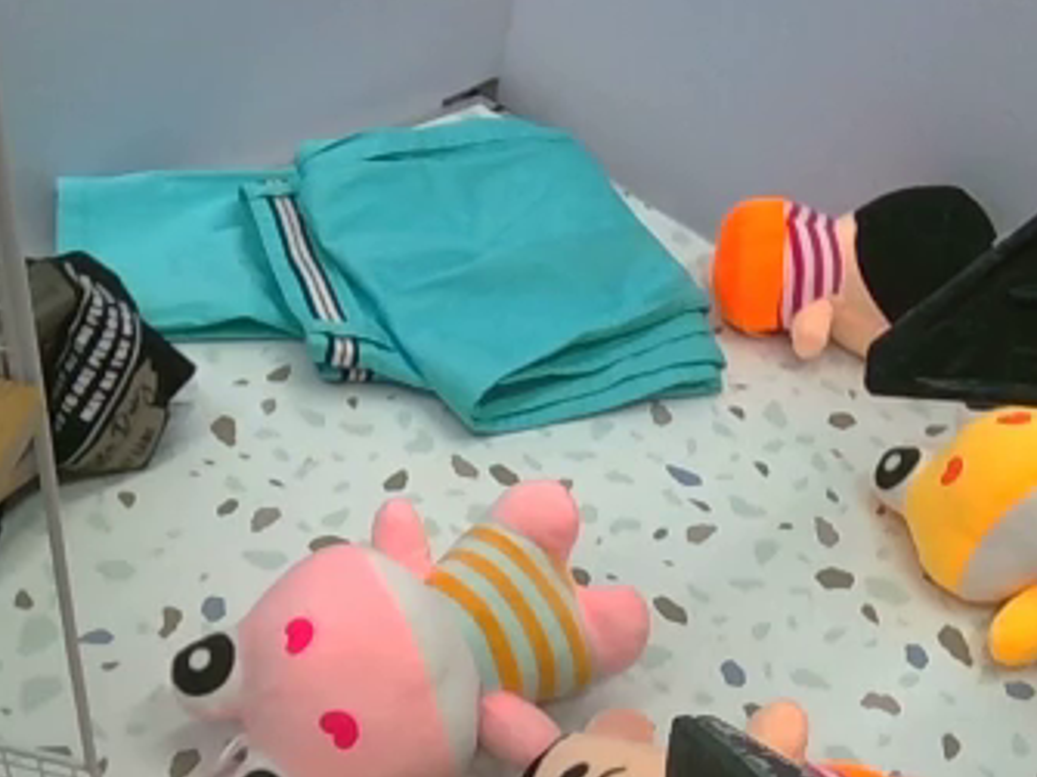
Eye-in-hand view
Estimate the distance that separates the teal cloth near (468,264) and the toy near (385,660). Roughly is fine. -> roughly 13 inches
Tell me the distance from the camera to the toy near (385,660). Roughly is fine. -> roughly 18 inches
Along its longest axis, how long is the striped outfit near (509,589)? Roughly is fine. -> roughly 3 inches
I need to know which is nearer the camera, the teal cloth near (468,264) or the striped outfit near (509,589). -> the striped outfit
